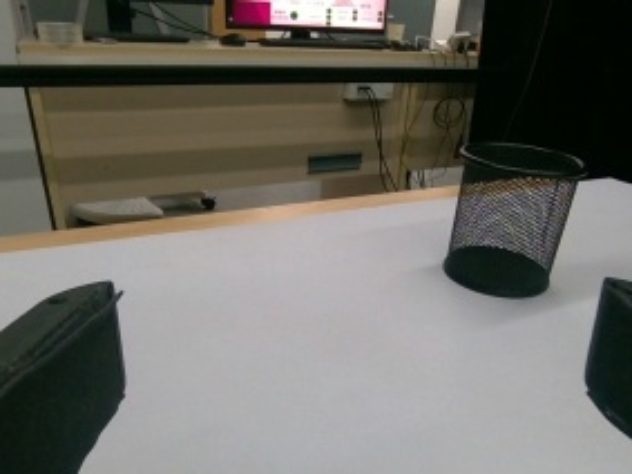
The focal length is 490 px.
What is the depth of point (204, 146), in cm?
148.8
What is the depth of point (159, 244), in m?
0.428
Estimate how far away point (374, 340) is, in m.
0.308
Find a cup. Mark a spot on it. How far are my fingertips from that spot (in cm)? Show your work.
Where the fingertips would meet: at (343, 300), depth ≈ 11.4 cm
Cup: at (519, 177), depth ≈ 32.4 cm
Forward = object depth − fingertip depth = 32.4 − 11.4 = 21.0 cm
Right of the fingertips ≈ 13.6 cm
Down from the fingertips ≈ -6.8 cm
Total distance = √(forward² + right² + down²) = √(21.0² + 13.6² + (-6.8)²) = 25.9 cm
